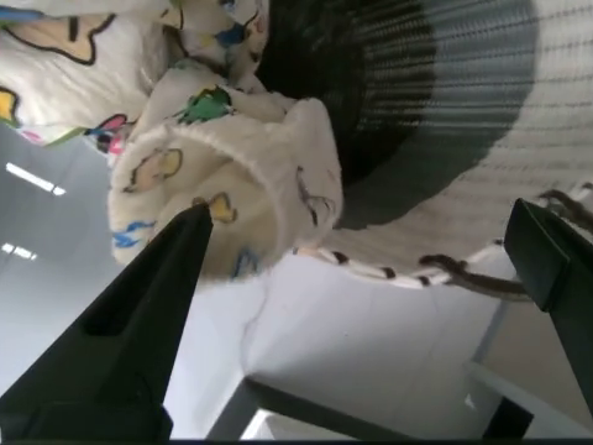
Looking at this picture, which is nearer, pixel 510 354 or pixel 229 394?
pixel 229 394

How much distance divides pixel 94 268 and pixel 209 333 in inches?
8.37

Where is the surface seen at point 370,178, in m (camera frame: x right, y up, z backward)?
(0.103, 0.061, -0.549)

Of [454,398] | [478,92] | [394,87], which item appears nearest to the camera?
[478,92]

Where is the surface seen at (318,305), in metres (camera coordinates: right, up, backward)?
(0.043, -0.161, -0.769)

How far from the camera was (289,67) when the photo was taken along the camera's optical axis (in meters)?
0.620

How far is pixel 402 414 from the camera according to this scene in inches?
36.81

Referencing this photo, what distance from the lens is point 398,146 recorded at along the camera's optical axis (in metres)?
0.570

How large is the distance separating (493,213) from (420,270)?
4.51 inches

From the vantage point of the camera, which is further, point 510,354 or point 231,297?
point 510,354

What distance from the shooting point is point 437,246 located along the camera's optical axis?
30.1cm

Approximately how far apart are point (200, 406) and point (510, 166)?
64.4 cm

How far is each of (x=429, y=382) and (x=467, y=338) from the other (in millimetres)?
147

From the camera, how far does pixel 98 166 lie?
568 mm

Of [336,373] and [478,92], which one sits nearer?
[478,92]

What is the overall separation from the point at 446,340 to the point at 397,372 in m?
0.156

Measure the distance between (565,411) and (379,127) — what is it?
722 mm

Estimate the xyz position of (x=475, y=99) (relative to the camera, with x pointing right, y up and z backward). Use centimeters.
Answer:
(23.6, 16.3, -50.8)

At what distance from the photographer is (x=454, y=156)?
46.7 centimetres

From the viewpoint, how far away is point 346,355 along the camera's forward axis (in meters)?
0.823

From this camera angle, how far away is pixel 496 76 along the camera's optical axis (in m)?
0.488

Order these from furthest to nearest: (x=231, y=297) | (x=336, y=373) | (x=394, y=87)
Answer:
(x=336, y=373) > (x=231, y=297) > (x=394, y=87)

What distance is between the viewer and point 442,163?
465mm
